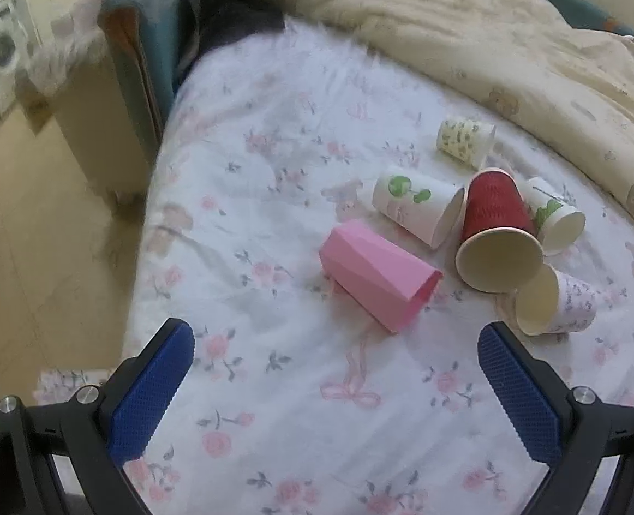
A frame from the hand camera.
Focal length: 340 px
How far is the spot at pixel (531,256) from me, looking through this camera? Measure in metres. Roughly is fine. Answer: Depth: 0.26 metres.
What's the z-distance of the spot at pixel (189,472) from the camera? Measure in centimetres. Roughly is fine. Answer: I'd say 20 centimetres.
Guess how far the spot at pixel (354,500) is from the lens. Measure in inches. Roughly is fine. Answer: Somewhere near 8 inches.
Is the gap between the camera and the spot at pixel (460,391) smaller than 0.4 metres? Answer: Yes
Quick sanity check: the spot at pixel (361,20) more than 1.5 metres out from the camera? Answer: No
